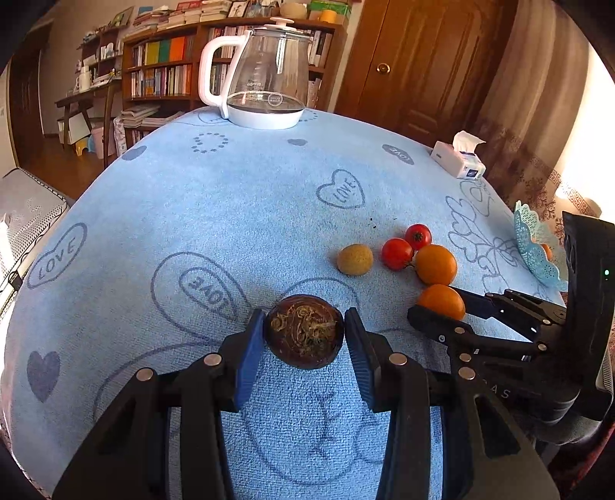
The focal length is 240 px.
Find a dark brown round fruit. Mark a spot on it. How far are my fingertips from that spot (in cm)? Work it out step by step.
Where the fingertips would meet: at (304, 315), depth ≈ 13.1 cm
Dark brown round fruit: at (305, 335), depth ≈ 10.6 cm
Forward = object depth − fingertip depth = 10.6 − 13.1 = -2.5 cm
Right of the fingertips ≈ 0.0 cm
Down from the fingertips ≈ 0.4 cm
Distance = √(forward² + right² + down²) = √((-2.5)² + 0.0² + 0.4²) = 2.5 cm
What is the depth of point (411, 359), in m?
0.073
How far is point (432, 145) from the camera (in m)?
1.193
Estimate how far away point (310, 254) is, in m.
0.194
